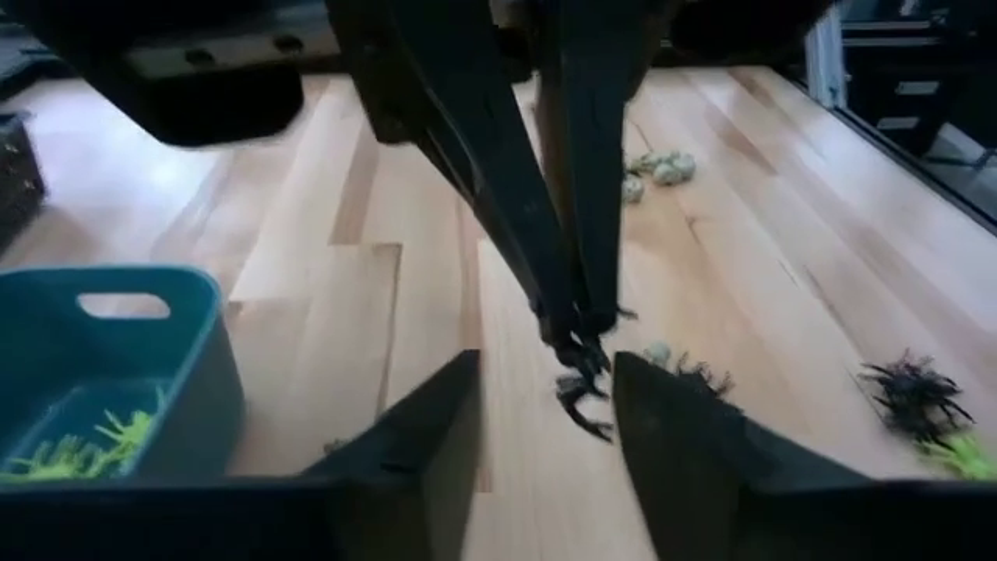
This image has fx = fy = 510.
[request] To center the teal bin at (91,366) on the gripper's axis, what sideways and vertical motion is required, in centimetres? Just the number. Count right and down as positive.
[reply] (-18.2, 4.8)
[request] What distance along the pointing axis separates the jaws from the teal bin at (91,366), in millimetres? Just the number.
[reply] 86
